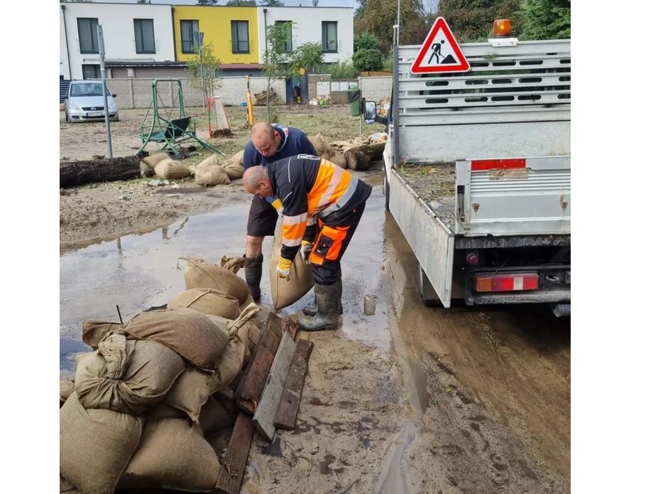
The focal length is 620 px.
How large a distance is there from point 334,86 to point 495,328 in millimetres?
30525

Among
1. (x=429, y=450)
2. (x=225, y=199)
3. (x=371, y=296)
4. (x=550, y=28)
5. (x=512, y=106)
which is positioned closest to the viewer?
(x=429, y=450)

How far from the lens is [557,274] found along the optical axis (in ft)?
13.8

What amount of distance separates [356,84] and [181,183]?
2401cm

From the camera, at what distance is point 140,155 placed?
13.2 meters

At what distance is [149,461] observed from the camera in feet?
8.94

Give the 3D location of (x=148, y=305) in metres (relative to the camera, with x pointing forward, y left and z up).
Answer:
(5.32, 1.55, -0.51)

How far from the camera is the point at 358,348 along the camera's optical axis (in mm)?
4555

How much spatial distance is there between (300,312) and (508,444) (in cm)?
239

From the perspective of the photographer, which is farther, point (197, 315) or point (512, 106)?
point (512, 106)

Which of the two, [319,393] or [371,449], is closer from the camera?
[371,449]

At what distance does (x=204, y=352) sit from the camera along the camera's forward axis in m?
3.14

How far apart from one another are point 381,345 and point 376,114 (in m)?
3.98

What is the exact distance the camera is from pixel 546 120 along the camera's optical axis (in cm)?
663

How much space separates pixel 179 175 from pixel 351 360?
312 inches

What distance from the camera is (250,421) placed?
3385 mm

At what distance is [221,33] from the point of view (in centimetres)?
4011

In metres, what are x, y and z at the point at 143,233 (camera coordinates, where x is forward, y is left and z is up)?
(7.88, 2.36, 0.17)

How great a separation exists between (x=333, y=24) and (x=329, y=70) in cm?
544

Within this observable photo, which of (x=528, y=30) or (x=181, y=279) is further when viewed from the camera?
(x=528, y=30)

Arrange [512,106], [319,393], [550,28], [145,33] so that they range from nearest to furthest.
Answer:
[319,393] < [512,106] < [550,28] < [145,33]

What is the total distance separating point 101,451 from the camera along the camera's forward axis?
2627mm

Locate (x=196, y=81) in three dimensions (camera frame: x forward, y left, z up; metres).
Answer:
(25.44, 5.45, 6.78)
